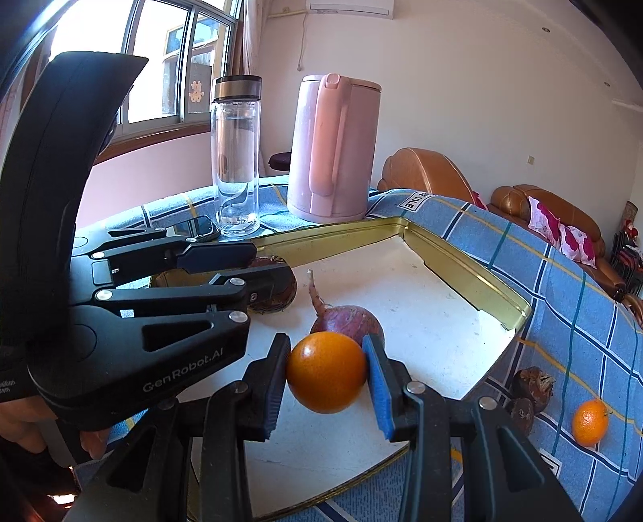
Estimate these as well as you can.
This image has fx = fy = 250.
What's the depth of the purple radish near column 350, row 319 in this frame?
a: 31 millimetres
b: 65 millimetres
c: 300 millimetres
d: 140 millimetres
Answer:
d
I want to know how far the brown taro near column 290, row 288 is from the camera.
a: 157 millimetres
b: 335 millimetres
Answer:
a
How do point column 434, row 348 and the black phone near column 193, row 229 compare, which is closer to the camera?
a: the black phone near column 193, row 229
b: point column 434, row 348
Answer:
b
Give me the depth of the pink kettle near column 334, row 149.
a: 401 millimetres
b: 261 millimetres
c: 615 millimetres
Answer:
b
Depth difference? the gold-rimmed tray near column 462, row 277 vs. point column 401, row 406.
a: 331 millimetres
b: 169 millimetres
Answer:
b
